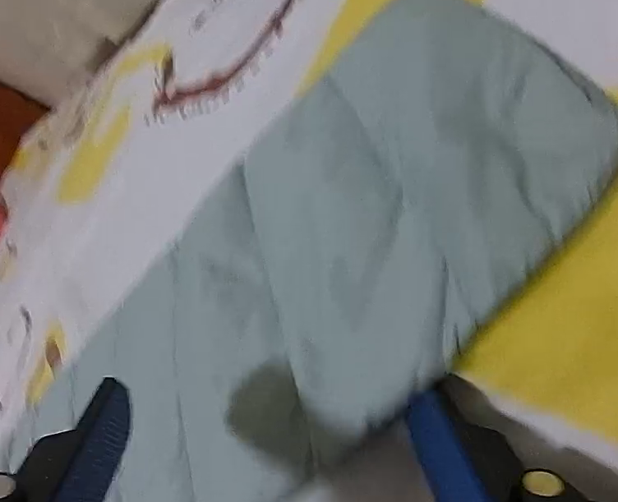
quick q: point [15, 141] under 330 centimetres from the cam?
yes

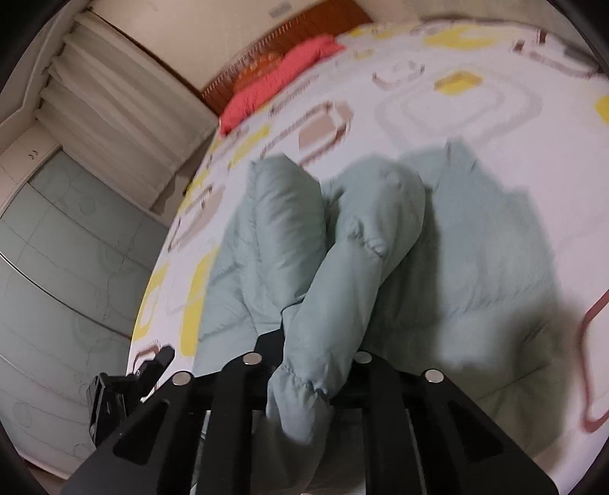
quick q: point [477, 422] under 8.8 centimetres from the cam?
yes

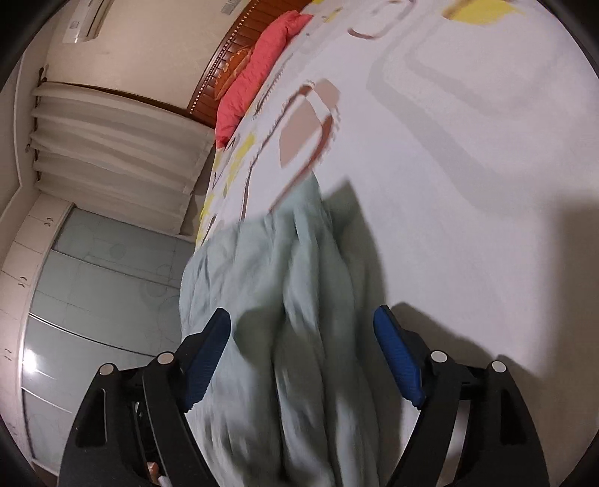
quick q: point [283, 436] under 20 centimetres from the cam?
yes

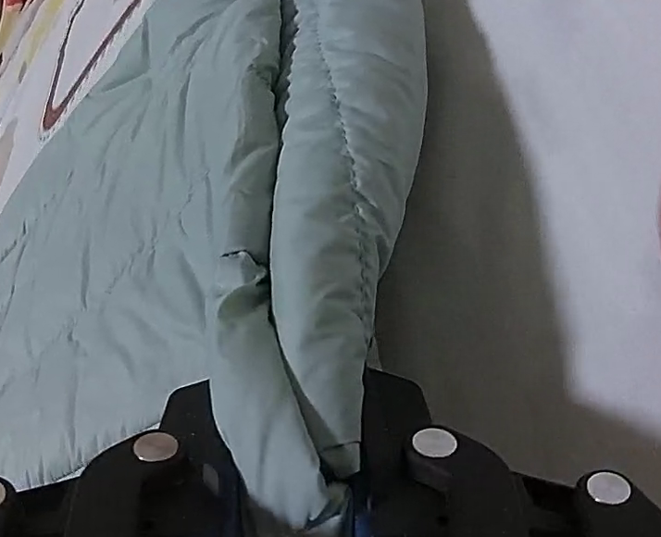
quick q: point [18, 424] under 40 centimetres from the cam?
yes

